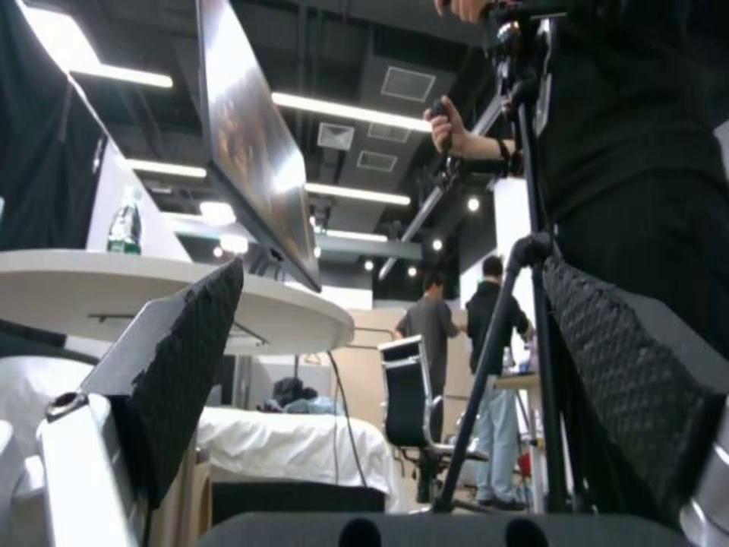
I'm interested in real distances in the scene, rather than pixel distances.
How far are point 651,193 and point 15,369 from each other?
7.807 ft

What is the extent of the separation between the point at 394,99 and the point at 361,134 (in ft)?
2.35

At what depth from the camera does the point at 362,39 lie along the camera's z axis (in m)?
4.41

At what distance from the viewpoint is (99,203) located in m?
2.63

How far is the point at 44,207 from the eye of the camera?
2.10 metres

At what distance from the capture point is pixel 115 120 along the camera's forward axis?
496.9 centimetres

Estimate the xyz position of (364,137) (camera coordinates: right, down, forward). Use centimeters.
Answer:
(-3.1, -153.6, 559.9)

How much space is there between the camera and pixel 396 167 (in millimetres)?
6197

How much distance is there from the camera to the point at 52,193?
7.038 feet

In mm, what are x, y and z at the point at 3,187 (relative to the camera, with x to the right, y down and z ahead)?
(-1803, -318, 1818)

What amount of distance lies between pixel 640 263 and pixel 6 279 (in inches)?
38.60

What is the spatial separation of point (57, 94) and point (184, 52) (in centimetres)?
232.6

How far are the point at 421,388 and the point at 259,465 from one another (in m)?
0.94

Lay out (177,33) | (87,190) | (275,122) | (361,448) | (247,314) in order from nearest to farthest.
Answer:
(247,314)
(275,122)
(361,448)
(87,190)
(177,33)

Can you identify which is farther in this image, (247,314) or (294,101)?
(294,101)

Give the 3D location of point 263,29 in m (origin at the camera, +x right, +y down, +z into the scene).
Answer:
(-1.196, -2.135, 4.286)

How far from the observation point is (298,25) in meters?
4.24

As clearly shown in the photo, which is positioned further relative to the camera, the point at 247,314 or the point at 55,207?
the point at 55,207

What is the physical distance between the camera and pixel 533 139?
81.8cm

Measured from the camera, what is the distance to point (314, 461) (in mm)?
1750

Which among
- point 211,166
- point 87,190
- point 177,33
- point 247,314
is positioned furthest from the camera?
point 177,33

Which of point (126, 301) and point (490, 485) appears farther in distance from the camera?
point (490, 485)

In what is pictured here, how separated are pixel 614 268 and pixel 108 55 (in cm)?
536.4
